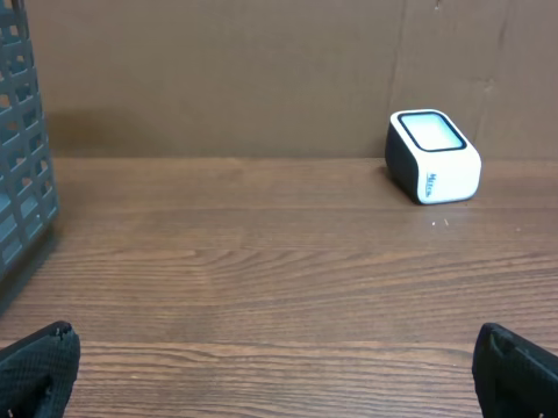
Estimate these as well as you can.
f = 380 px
Side to side, the width of the white barcode scanner is about 118 millimeters.
